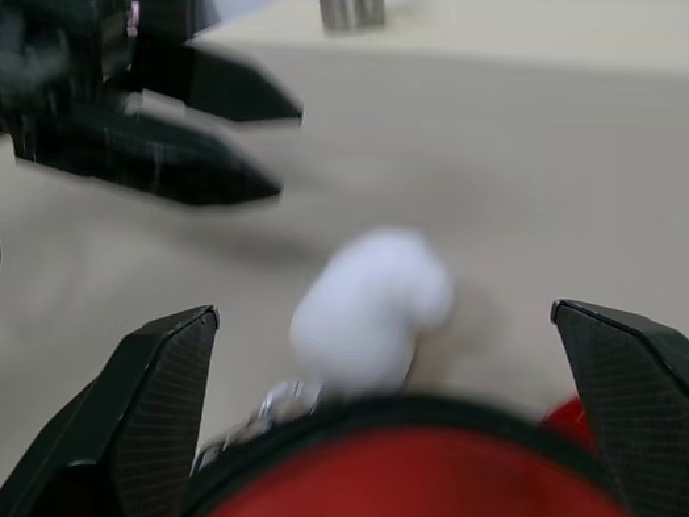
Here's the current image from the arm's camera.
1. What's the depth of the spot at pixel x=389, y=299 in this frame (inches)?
7.4 inches.
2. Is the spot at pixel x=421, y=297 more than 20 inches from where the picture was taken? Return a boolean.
false
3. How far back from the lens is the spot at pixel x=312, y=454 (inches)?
Maybe 5.9 inches.
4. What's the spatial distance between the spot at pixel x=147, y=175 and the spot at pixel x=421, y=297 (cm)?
roughly 10.2 centimeters
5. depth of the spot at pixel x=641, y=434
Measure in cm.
The camera is 7.7 centimeters from the spot at pixel x=641, y=434.
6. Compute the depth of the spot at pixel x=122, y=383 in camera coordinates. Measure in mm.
Roughly 67 millimeters.
